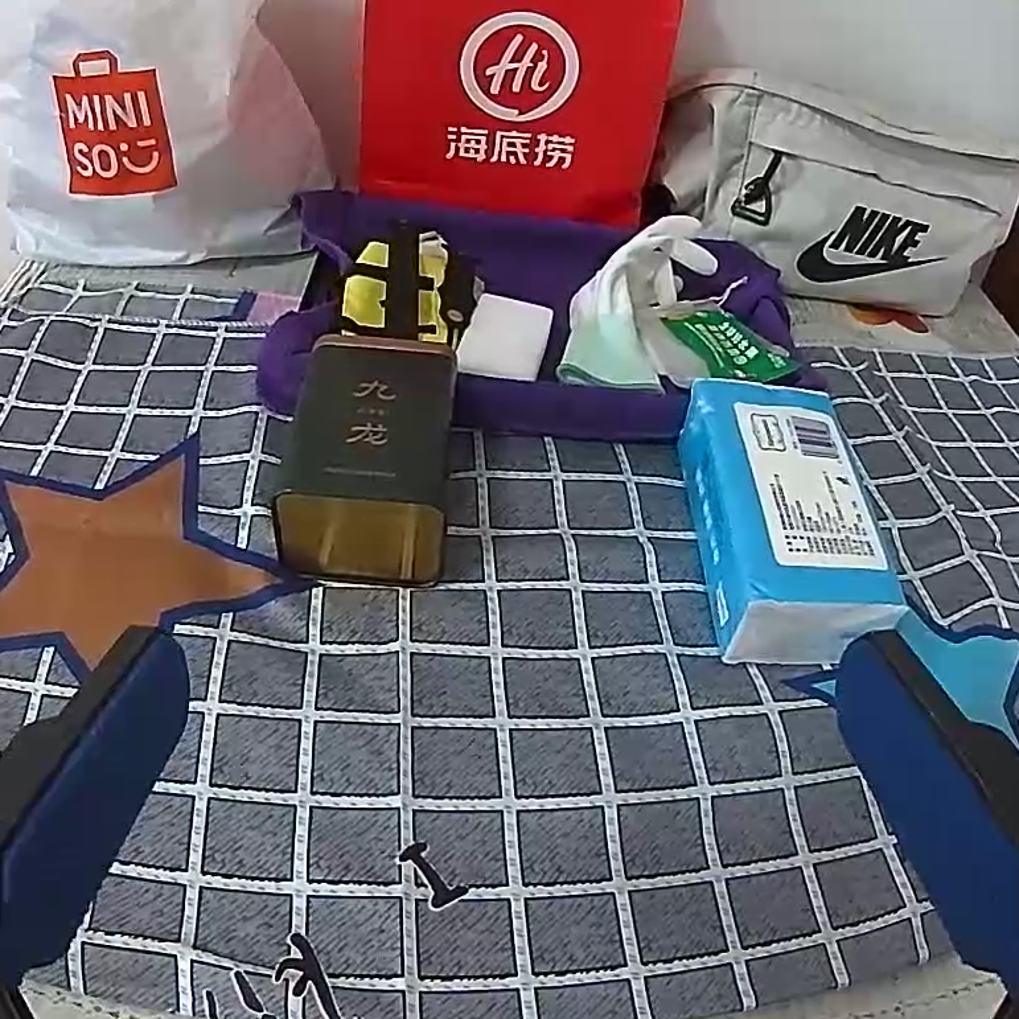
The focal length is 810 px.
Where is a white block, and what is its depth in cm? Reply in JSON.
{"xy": [508, 337], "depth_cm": 50.6}
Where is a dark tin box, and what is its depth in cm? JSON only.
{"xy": [372, 463], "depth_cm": 36.7}
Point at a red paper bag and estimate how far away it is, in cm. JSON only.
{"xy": [521, 60], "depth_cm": 54.8}
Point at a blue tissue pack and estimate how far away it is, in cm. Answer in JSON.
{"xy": [785, 516], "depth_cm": 38.4}
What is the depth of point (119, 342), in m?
0.499
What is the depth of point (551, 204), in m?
0.625
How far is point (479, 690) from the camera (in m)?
0.354
